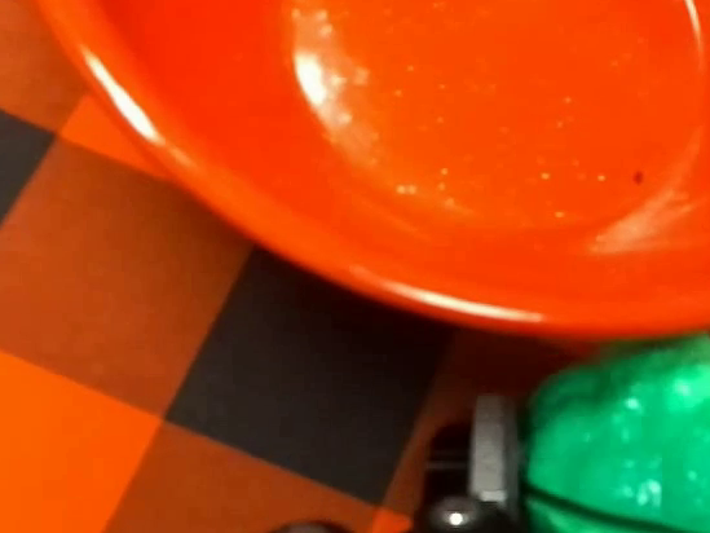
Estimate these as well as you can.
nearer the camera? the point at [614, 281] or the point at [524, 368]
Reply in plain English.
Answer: Out of the point at [614, 281] and the point at [524, 368], closest to the camera is the point at [614, 281].
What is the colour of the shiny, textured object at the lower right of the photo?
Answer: Bright green
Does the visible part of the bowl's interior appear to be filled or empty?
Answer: The visible part of the bowl appears to be empty apart from a few tiny specks.
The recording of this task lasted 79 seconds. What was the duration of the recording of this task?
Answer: The recording lasted 79 seconds.
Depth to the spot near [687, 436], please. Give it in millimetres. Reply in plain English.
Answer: The distance from the camera to the spot near [687, 436] comes out to 127 mm.
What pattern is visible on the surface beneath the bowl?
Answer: A checked pattern
